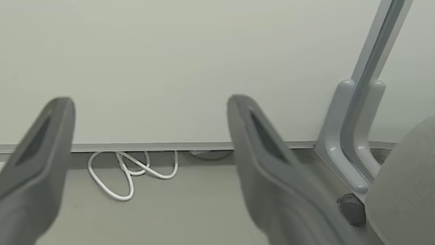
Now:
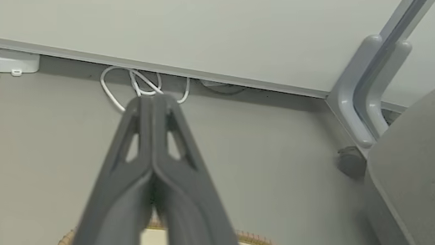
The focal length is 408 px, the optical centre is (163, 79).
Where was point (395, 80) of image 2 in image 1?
[377, 119]
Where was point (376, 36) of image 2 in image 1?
[348, 81]
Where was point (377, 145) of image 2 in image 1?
[372, 190]
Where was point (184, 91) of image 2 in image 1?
[173, 164]
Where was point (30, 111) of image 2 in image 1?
hidden
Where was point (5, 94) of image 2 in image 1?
out of view
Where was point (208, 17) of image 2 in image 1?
[183, 91]
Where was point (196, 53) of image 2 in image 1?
[178, 127]
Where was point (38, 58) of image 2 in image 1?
hidden
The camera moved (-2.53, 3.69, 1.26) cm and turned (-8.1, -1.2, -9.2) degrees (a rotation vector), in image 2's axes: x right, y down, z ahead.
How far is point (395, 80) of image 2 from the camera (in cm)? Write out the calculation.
In image 1: (377, 119)
Lens distortion: small
Without the rotation = (377, 119) rotated by (8.1, 1.2, 9.2) degrees = (381, 96)
Shift in y = 96 - 80 = 16 px
Pixels from centre = 96 - 79 = 17 px
Depth = (focal length · move down - pixels from centre · move ahead) / shift = (408 · 3.69 - 17 · 1.26) / 16 = (1505.52 - 21.42) / 16 = 1484.1 / 16 = 92.8 cm
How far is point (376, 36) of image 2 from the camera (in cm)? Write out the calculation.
In image 1: (348, 81)
Lens distortion: small
Without the rotation = (348, 81) rotated by (8.1, 1.2, 9.2) degrees = (361, 54)
Shift in y = 54 - 36 = 18 px
Pixels from centre = 54 - 79 = -25 px
Depth = (focal length · move down - pixels from centre · move ahead) / shift = (408 · 3.69 - (-25) · 1.26) / 18 = (1505.52 - (-31.5)) / 18 = 1537.02 / 18 = 85.4 cm
